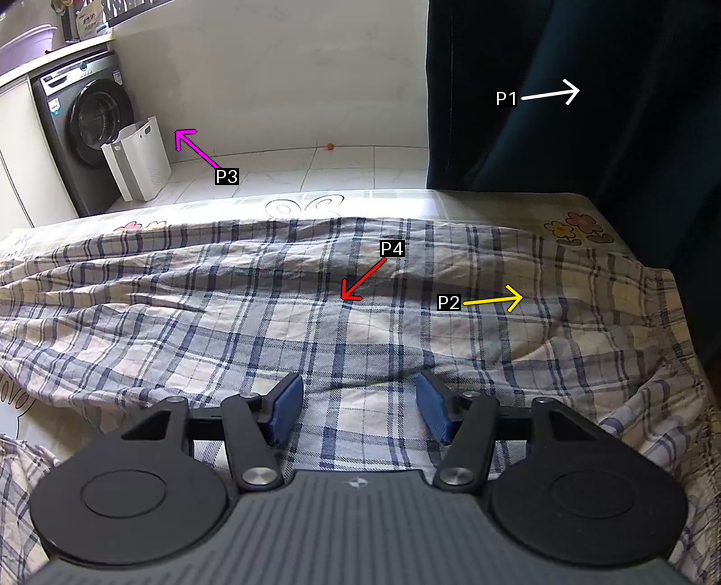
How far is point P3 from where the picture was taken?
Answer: ~158.1 cm.
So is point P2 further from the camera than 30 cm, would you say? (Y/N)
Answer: N.
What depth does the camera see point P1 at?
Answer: ~19.3 cm.
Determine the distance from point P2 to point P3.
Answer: ~199.2 cm.
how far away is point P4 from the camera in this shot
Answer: ~22.8 cm.
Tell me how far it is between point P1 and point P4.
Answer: ~25.7 cm.
